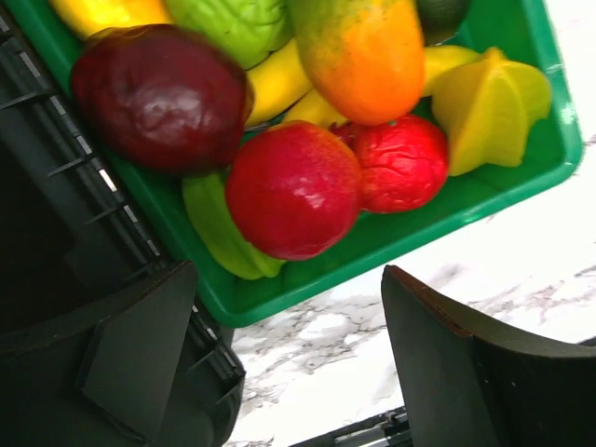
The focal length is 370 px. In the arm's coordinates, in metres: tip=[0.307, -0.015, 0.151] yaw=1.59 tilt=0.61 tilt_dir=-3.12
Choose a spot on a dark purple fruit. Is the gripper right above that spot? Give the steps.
Dark purple fruit: at (163, 93)
Spot straight below the gripper: (288, 246)
Gap right in the image ≈ -0.052 m
Gap up in the image ≈ 0.072 m
Image right, in the arm's axes = (cos(yaw), sin(yaw)) = (cos(1.59), sin(1.59)) = (-0.019, 1.000)
Image up, in the arm's axes = (-sin(yaw), cos(yaw)) = (-1.000, -0.019)
Move = gap right × image right + gap up × image up = -0.052 × (-0.019, 1.000) + 0.072 × (-1.000, -0.019) = (-0.071, -0.053) m
Target = tip + move = (0.307, -0.015) + (-0.071, -0.053) = (0.236, -0.068) m
Distance to move = √((-0.071)² + (-0.053)²) = 0.089 m
Lined up (within 0.02 m)? 0.089 ≥ 0.02, so no
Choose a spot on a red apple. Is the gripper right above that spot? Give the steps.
Red apple: at (293, 191)
Spot straight below the gripper: (288, 246)
Gap right in the image ≈ 0.004 m
Gap up in the image ≈ 0.029 m
Image right, in the arm's axes = (cos(yaw), sin(yaw)) = (cos(1.59), sin(1.59)) = (-0.019, 1.000)
Image up, in the arm's axes = (-sin(yaw), cos(yaw)) = (-1.000, -0.019)
Move = gap right × image right + gap up × image up = 0.004 × (-0.019, 1.000) + 0.029 × (-1.000, -0.019) = (-0.029, 0.003) m
Target = tip + move = (0.307, -0.015) + (-0.029, 0.003) = (0.278, -0.012) m
Distance to move = √((-0.029)² + 0.003²) = 0.029 m
Lined up (within 0.02 m)? 0.029 ≥ 0.02, so no
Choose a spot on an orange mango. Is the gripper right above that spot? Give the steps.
Orange mango: at (368, 56)
Spot straight below the gripper: (288, 246)
Gap right in the image ≈ 0.038 m
Gap up in the image ≈ 0.089 m
Image right, in the arm's axes = (cos(yaw), sin(yaw)) = (cos(1.59), sin(1.59)) = (-0.019, 1.000)
Image up, in the arm's axes = (-sin(yaw), cos(yaw)) = (-1.000, -0.019)
Move = gap right × image right + gap up × image up = 0.038 × (-0.019, 1.000) + 0.089 × (-1.000, -0.019) = (-0.090, 0.036) m
Target = tip + move = (0.307, -0.015) + (-0.090, 0.036) = (0.217, 0.021) m
Distance to move = √((-0.090)² + 0.036²) = 0.097 m
Lined up (within 0.02 m)? 0.097 ≥ 0.02, so no
